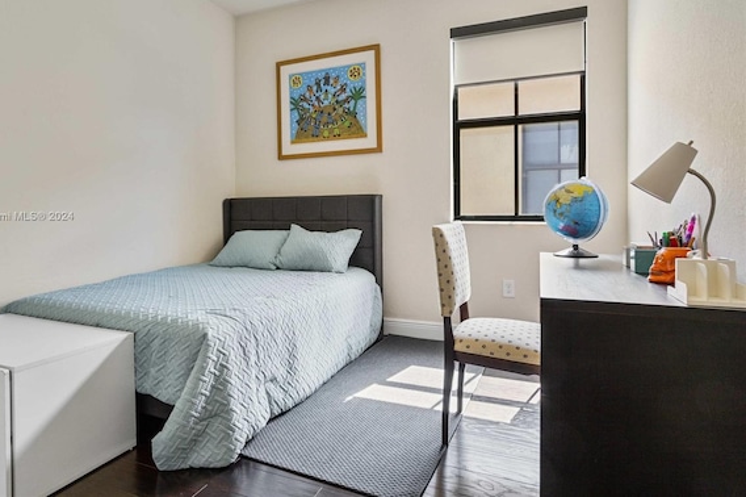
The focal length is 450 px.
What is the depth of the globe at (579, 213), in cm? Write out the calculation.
Opposite edges: (580, 177), (579, 258)
True span across the view ≈ 32.5 cm
Span in the image = sqrt((580 - 579)^2 + (258 - 177)^2) = 81 px
Distance = focal length * true span / span in the image = 450 * 32.5 / 81 = 180.6 cm
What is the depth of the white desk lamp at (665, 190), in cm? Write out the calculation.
Opposite edges: (632, 179), (708, 257)
True span across the view ≈ 27.6 cm
Span in the image = sqrt((708 - 632)^2 + (257 - 179)^2) = 109 px
Distance = focal length * true span / span in the image = 450 * 27.6 / 109 = 113.9 cm
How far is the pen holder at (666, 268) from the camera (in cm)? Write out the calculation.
Opposite edges: (675, 247), (656, 284)
True span across the view ≈ 11.7 cm
Span in the image = sqrt((675 - 656)^2 + (284 - 247)^2) = 42 px
Distance = focal length * true span / span in the image = 450 * 11.7 / 42 = 125.4 cm
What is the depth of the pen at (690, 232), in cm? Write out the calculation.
Opposite edges: (693, 213), (689, 247)
True span across the view ≈ 10.7 cm
Span in the image = sqrt((693 - 689)^2 + (247 - 213)^2) = 34 px
Distance = focal length * true span / span in the image = 450 * 10.7 / 34 = 141.6 cm
